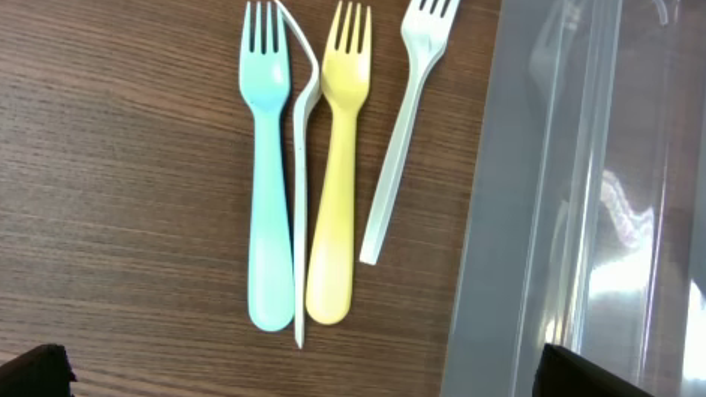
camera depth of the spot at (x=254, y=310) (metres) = 0.225
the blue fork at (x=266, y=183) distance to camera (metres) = 0.231
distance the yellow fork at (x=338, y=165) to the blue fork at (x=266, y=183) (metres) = 0.037
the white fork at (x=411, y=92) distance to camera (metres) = 0.257
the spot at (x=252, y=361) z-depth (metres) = 0.226
